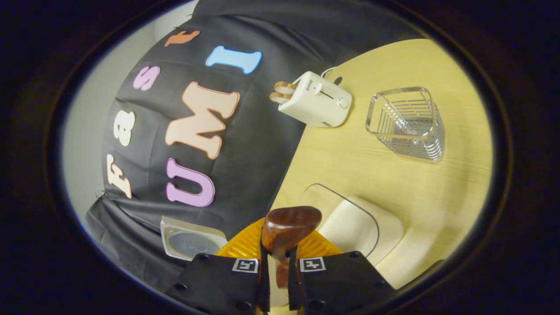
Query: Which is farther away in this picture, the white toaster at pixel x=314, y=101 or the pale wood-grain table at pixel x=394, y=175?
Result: The white toaster lies farther out.
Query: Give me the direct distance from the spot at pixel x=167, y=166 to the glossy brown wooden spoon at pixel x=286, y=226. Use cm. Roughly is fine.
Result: Roughly 75 centimeters in a straight line.
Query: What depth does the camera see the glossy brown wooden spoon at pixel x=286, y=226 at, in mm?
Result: Maybe 66 millimeters.
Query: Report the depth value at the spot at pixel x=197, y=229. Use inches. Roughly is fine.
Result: Around 12 inches.
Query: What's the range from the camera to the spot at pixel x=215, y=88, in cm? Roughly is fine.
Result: The depth is 57 centimeters.
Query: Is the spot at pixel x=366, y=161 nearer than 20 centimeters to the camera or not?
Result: no
